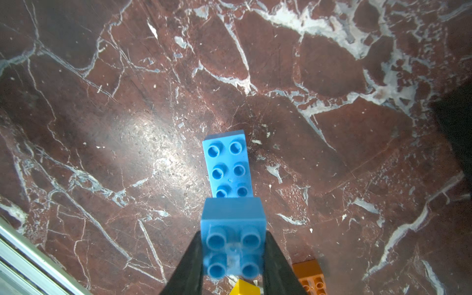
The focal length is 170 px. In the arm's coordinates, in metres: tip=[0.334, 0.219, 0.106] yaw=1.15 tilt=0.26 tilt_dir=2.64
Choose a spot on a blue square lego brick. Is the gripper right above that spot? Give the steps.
Blue square lego brick: at (234, 229)
Where the gripper would land: (233, 239)
Offset right in the image ~ 0.000 m
Offset up in the image ~ 0.015 m
Image right, in the arm's axes = (cos(yaw), sin(yaw)) = (cos(1.15), sin(1.15)) = (0.408, 0.913)
Image up, in the arm's axes = (-sin(yaw), cos(yaw)) = (-0.913, 0.408)
Move = offset right * image right + offset up * image up = 0.000 * (0.408, 0.913) + 0.015 * (-0.913, 0.408) = (-0.014, 0.006) m
Goal = tip + move = (0.334, 0.219) + (-0.014, 0.006) = (0.320, 0.225) m
Length of the move = sqrt((-0.014)**2 + 0.006**2) = 0.015 m
Lined up (within 0.02 m)? 0.015 < 0.02, so yes
